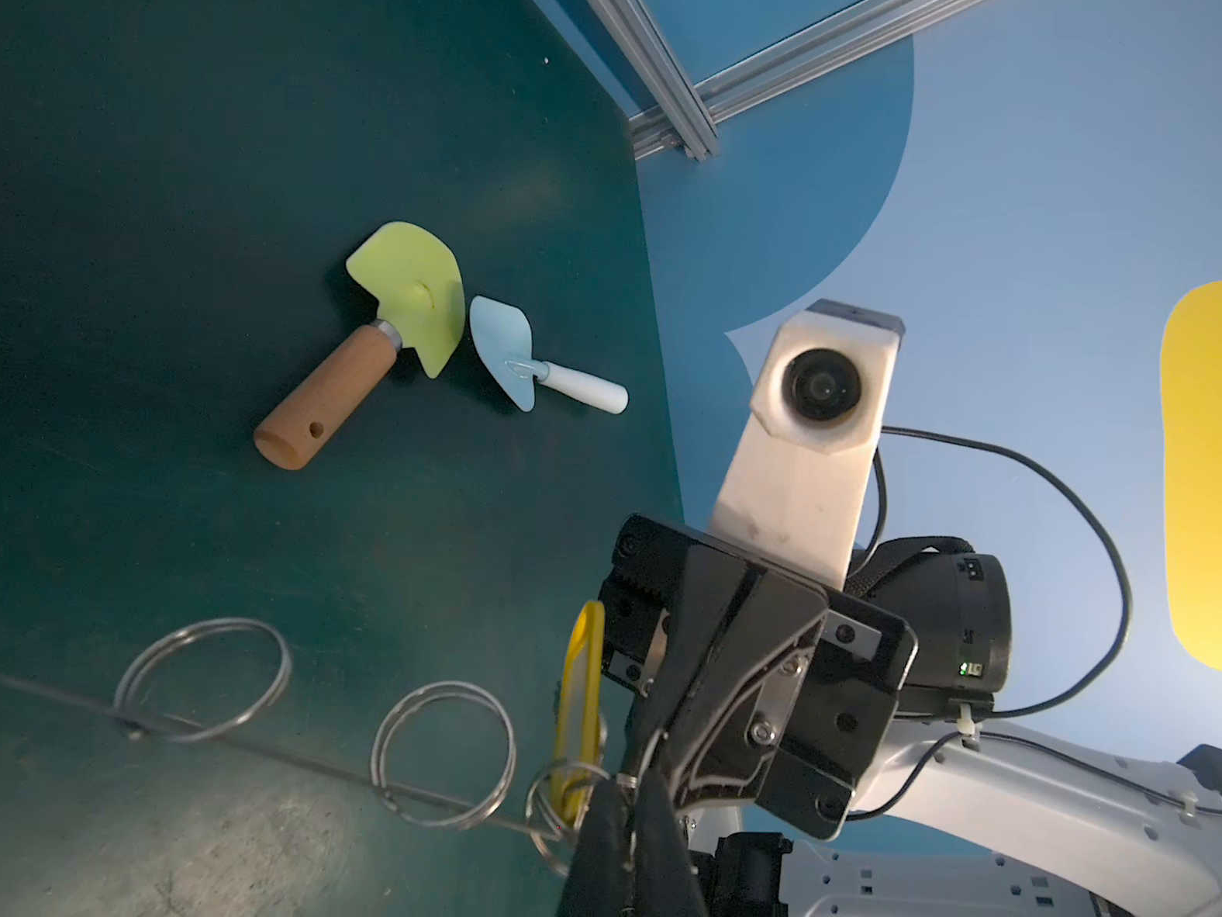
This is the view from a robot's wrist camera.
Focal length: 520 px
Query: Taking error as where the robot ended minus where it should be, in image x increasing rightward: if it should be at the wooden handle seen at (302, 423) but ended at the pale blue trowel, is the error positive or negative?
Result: positive
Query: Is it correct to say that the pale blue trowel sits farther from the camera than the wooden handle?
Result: yes
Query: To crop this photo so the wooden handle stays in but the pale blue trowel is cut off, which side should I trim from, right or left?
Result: right
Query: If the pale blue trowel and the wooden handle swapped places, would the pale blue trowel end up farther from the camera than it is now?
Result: no
